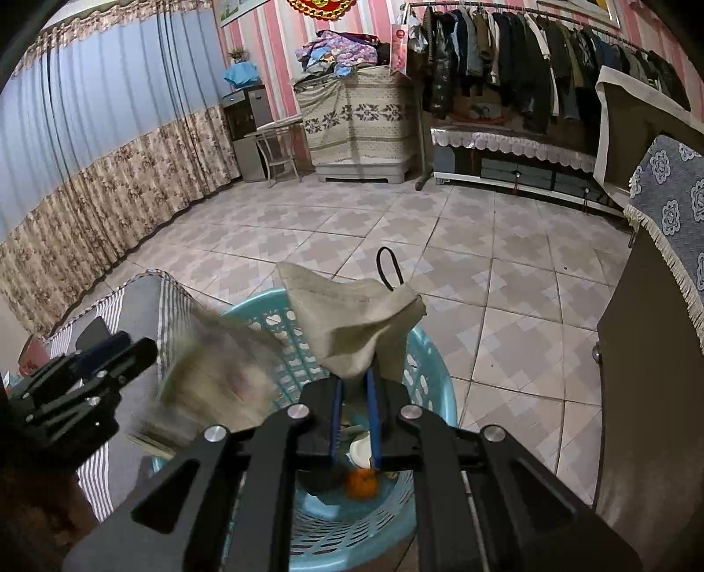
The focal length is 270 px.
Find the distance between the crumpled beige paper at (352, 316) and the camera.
0.12 metres
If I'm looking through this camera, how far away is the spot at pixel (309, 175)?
2.33 metres
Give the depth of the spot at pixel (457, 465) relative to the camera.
0.05 metres
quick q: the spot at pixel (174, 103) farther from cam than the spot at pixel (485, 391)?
Yes
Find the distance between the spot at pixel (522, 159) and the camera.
1.34 metres
